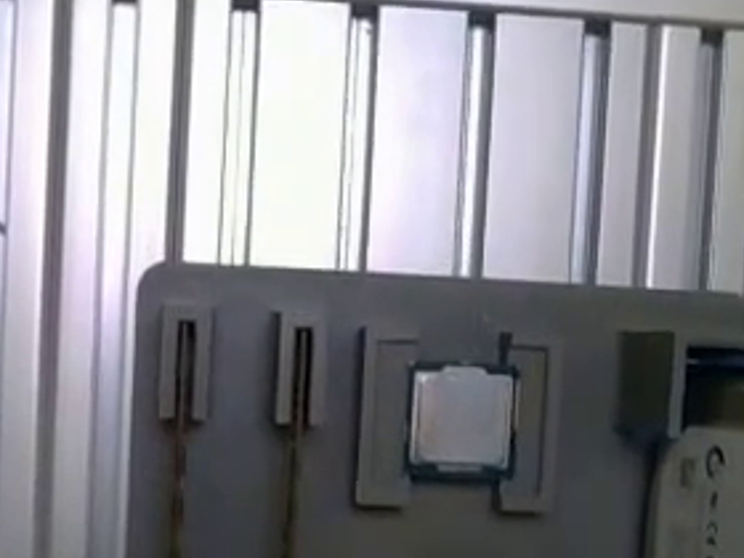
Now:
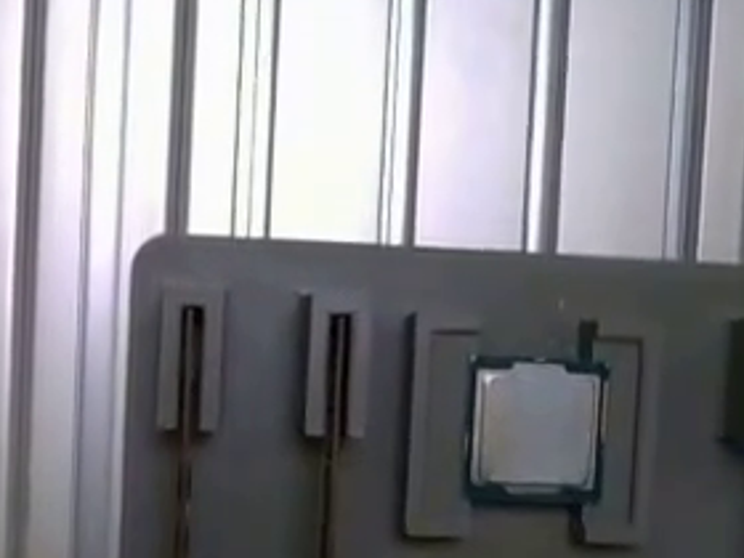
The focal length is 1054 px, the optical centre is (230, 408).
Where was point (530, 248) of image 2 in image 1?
[461, 270]
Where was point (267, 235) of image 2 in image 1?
[246, 262]
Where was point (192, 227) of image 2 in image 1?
[186, 255]
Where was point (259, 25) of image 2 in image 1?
[240, 92]
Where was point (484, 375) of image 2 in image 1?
[420, 376]
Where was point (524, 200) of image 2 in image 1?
[456, 230]
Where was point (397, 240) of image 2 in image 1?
[352, 265]
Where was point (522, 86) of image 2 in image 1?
[454, 142]
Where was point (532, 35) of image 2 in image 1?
[462, 101]
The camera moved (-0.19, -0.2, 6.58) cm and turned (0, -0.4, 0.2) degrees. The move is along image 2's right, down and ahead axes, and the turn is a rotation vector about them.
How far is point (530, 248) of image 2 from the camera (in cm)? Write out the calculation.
Match in image 1: (461, 270)
Lens distortion: small
Without the rotation = (461, 270) rotated by (0, 0.4, -0.2) degrees = (468, 269)
Parallax in x = 468 - 530 = -62 px
Pixels from centre = 468 - 230 = 238 px
Depth = (focal length * move right - pixels from centre * move ahead) / parallax = (1054 * (-0.19) - 238 * 6.58) / (-62) = (-200.26 - 1566.04) / (-62) = -1766.3 / (-62) = 28.5 cm
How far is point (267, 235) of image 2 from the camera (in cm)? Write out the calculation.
Match in image 1: (246, 262)
Lens distortion: small
Without the rotation = (246, 262) rotated by (0, 0.4, -0.2) degrees = (253, 262)
Parallax in y = 262 - 235 = 27 px
Pixels from centre = 262 - 408 = -146 px
Depth = (focal length * move down - pixels from centre * move ahead) / parallax = (1054 * (-0.2) - (-146) * 6.58) / 27 = (-210.8 - (-960.68)) / 27 = 749.88 / 27 = 27.8 cm
